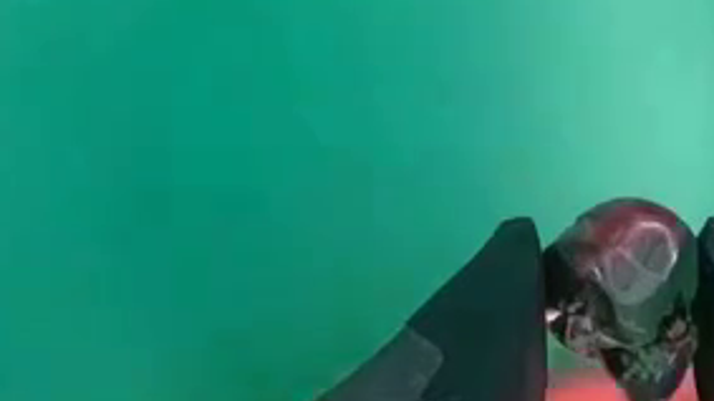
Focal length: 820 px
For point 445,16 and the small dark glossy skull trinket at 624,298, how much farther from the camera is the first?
5.5 inches

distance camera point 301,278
8.0 inches

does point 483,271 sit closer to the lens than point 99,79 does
Yes

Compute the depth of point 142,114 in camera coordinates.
7.4 inches

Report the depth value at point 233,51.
7.8 inches

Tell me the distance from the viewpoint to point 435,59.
8.9 inches

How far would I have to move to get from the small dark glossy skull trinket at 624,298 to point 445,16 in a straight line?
6.0 inches

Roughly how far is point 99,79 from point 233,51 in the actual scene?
1.2 inches

